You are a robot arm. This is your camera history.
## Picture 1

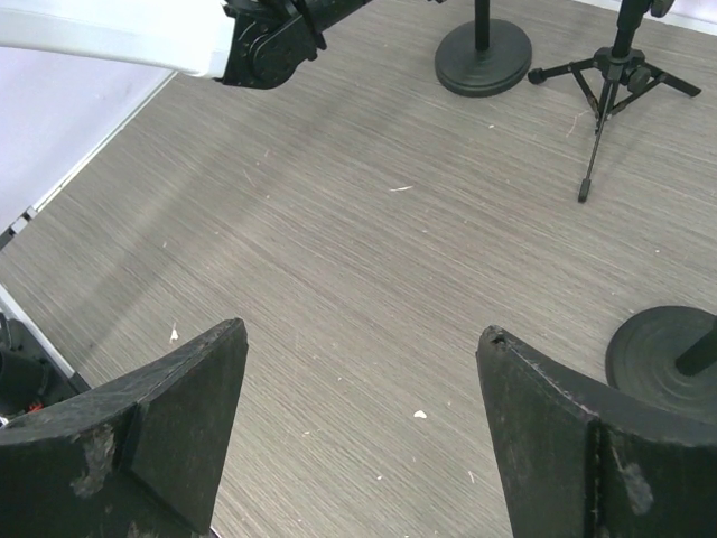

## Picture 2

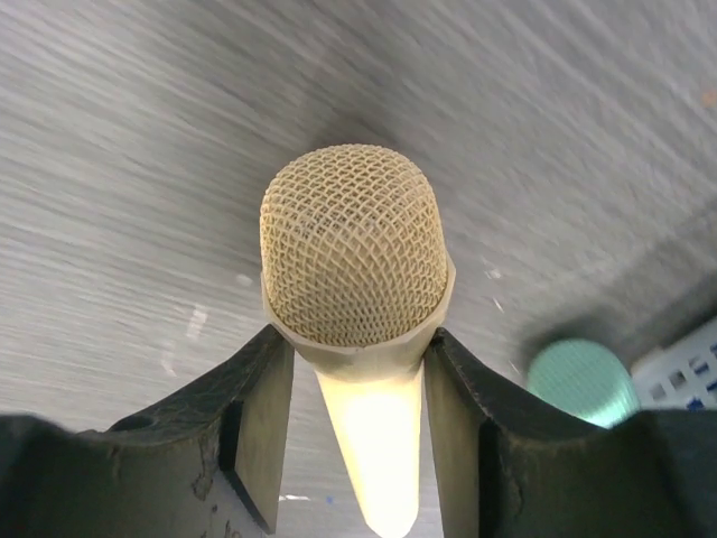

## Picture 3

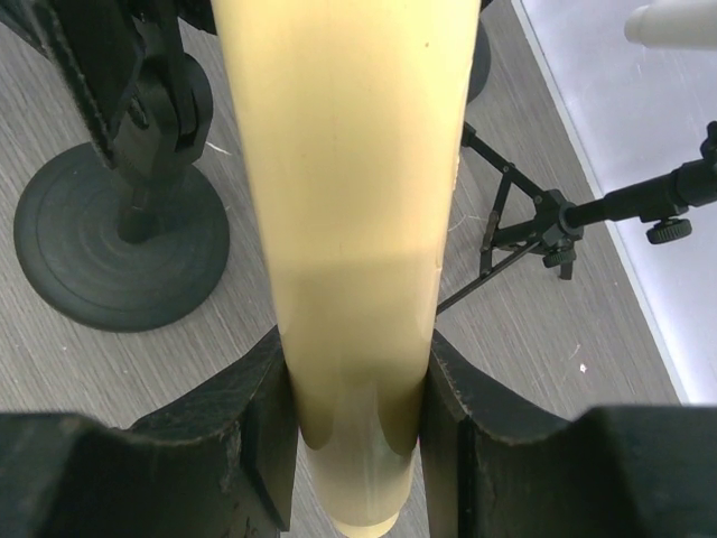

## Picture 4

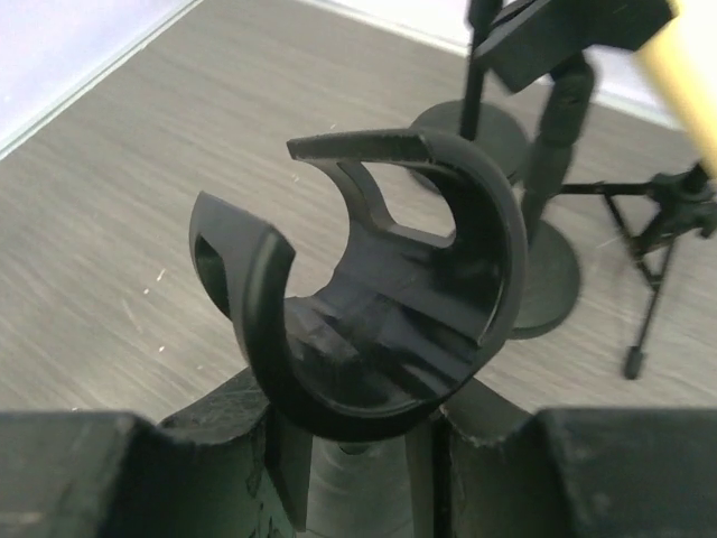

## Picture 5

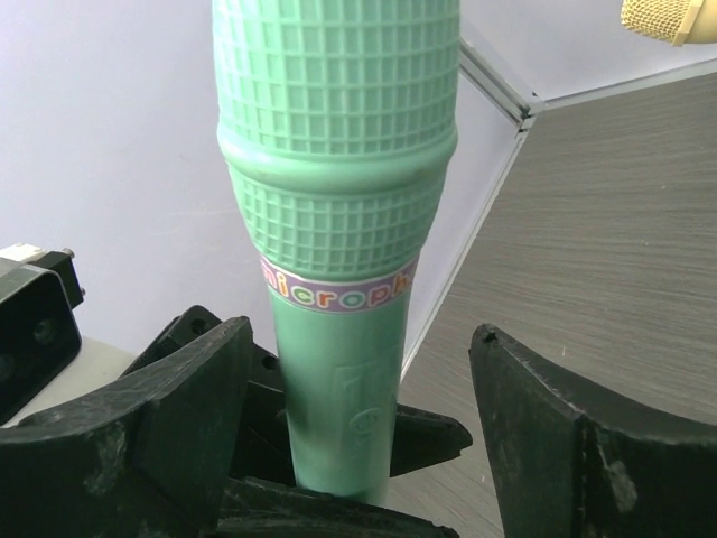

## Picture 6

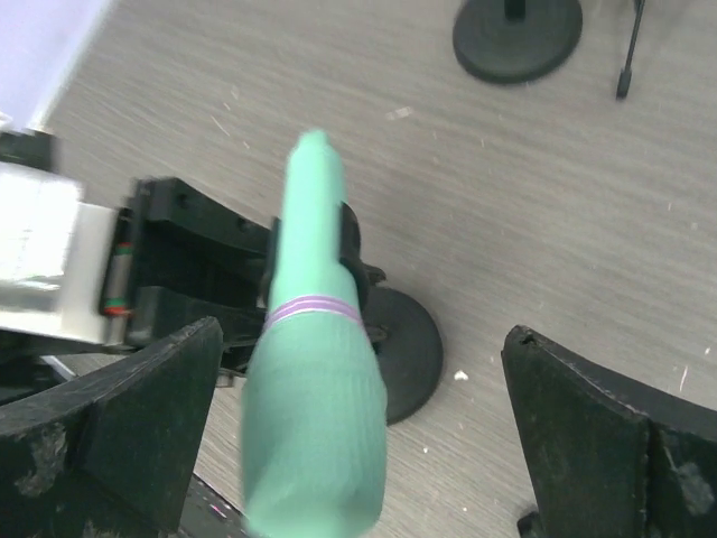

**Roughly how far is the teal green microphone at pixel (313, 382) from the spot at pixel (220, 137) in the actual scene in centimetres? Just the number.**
42.2

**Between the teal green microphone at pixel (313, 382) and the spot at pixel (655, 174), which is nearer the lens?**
teal green microphone at pixel (313, 382)

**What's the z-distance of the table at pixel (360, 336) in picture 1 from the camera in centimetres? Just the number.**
46.9

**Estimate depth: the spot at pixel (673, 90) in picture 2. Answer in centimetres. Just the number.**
13.4

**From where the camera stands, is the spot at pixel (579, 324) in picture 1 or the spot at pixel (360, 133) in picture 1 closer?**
spot at pixel (579, 324) in picture 1

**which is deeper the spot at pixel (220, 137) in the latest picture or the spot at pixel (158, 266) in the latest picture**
spot at pixel (220, 137) in the latest picture

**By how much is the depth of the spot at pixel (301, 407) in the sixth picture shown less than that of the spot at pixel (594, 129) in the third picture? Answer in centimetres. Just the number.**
33.9

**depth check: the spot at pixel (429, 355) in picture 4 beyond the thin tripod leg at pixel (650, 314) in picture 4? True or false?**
false

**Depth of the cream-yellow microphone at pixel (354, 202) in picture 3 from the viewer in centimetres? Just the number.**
6.7

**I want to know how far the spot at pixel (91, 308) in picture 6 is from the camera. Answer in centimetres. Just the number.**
19.2

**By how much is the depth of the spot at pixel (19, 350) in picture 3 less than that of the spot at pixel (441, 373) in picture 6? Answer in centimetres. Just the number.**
12.9

